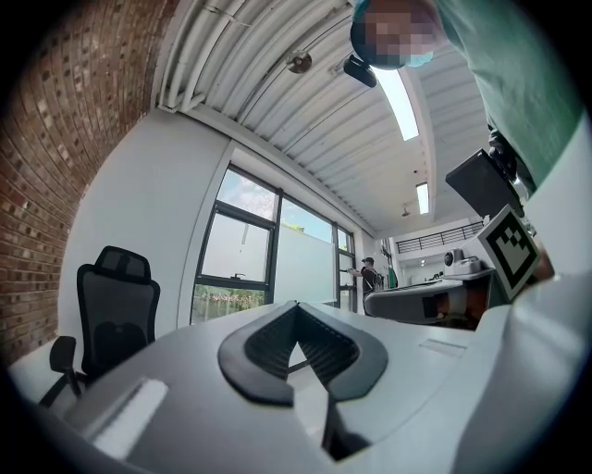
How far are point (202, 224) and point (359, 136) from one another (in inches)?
82.51

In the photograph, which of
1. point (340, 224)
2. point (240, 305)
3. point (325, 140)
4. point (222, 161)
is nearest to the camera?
point (222, 161)

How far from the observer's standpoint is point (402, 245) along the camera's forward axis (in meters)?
6.748

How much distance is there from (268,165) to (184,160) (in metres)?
1.043

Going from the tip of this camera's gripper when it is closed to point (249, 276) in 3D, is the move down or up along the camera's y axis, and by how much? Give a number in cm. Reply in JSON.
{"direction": "down", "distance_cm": 42.6}

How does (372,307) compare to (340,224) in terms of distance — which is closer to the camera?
(372,307)

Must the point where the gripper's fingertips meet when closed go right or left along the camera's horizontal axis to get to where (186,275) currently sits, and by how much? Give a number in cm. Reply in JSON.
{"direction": "left", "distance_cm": 85.3}

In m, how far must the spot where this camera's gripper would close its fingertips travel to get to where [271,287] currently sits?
1.702

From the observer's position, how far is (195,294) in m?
1.153

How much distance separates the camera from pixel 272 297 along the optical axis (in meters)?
1.649

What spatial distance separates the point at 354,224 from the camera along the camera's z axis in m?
3.385

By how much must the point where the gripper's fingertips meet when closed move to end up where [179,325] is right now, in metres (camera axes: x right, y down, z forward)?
(-0.877, 0.626, 0.665)

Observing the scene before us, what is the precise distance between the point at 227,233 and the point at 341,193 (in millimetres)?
2269

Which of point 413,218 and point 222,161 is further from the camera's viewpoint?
point 413,218

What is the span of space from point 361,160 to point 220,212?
6.931 feet

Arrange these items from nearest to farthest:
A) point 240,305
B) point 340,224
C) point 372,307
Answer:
point 372,307 → point 240,305 → point 340,224

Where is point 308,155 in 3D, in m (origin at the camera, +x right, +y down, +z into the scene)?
(0.208, -1.199, 1.889)

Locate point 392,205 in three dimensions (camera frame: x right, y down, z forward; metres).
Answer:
(2.341, -0.719, 2.895)

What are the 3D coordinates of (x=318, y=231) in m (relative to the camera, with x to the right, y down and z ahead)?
(0.486, -0.084, 2.769)

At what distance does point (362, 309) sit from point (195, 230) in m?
3.707

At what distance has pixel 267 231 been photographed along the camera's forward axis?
1908mm

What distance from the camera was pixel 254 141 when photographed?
1.533 meters

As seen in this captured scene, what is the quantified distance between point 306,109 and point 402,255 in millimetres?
8408

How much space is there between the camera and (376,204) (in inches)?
114.69

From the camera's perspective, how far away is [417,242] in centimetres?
618.5

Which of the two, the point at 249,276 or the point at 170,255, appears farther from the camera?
the point at 249,276

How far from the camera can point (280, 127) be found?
4.914ft
